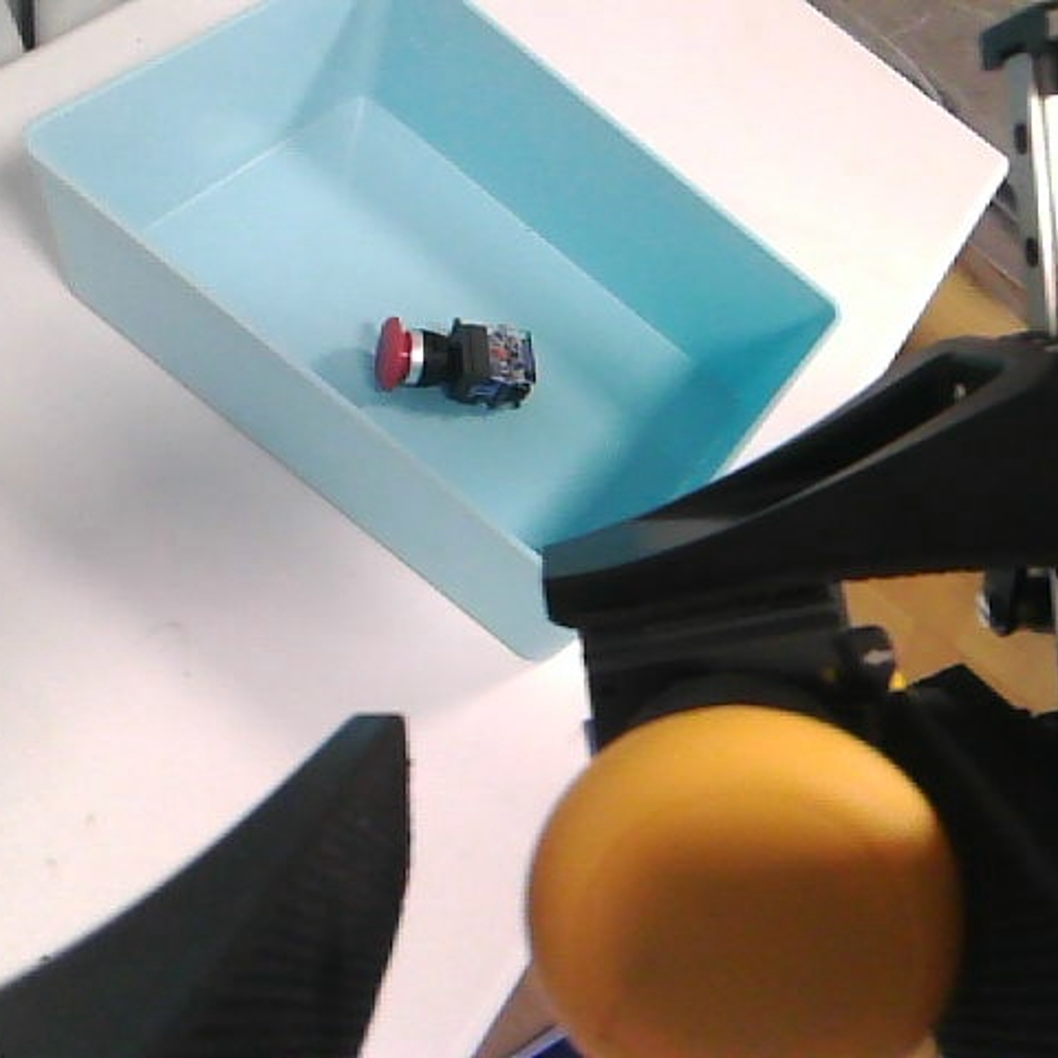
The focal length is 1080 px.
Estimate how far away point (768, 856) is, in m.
0.10
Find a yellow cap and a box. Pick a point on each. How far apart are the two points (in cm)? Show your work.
Yellow cap: pixel (746, 887), depth ≈ 9.8 cm
Box: pixel (333, 166), depth ≈ 61.2 cm
Difference across the image ≈ 29.1 cm
Depth difference = 61.2 - 9.8 = 51.4 cm
Straight-line distance = √(difference across the image² + depth difference²) = √(29.1² + 51.4²) = 59.1 cm
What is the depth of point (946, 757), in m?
0.10
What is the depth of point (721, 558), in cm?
15.2
